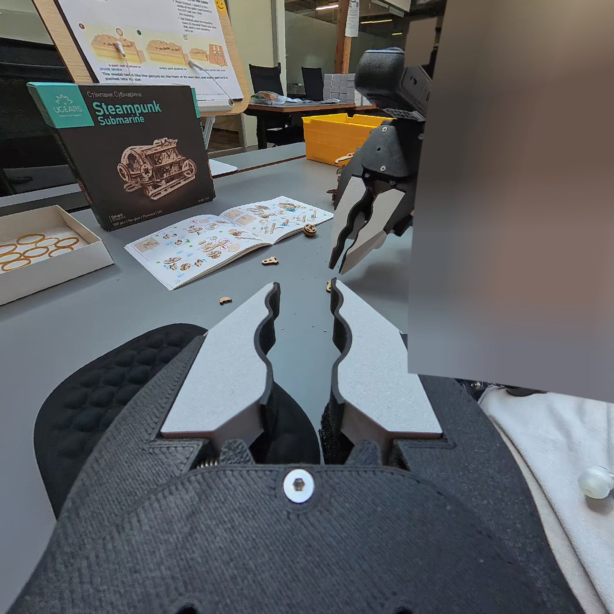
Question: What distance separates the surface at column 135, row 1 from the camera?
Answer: 17.2 inches from the camera.

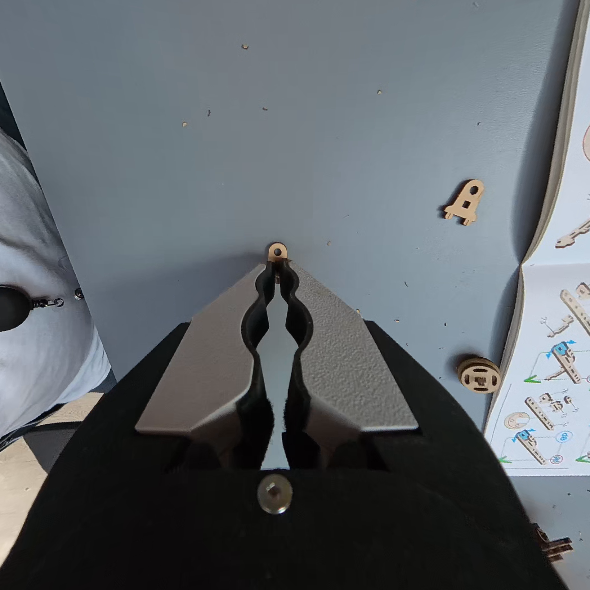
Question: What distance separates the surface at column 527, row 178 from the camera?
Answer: 5.6 inches from the camera.

